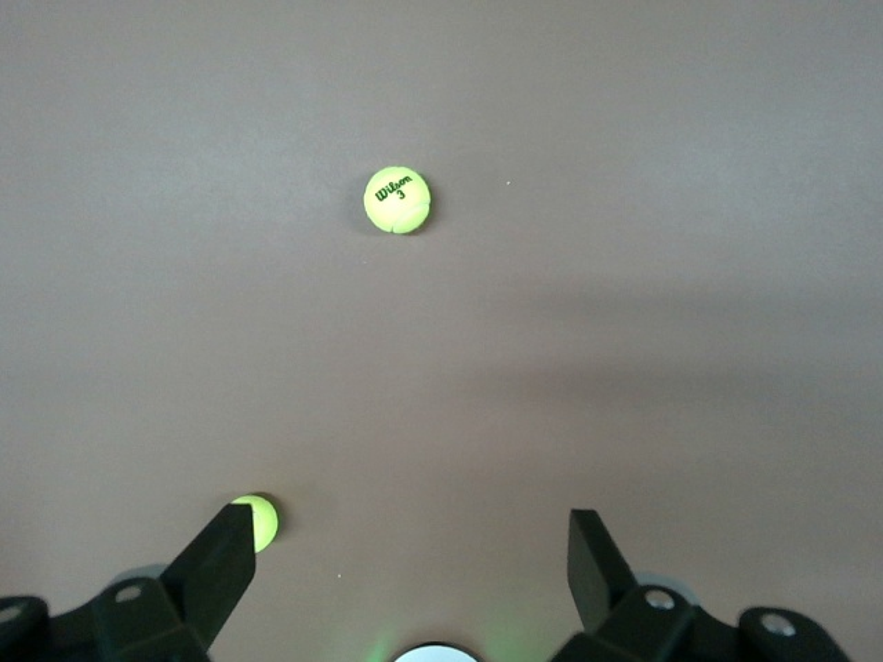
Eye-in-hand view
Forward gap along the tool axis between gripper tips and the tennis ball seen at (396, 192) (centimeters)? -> Around 38.7 cm to go.
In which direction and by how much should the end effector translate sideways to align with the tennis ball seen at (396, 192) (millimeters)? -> Best guess: 40 mm left.
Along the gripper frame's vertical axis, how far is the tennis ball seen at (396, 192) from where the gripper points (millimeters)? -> Move the gripper 173 mm up.
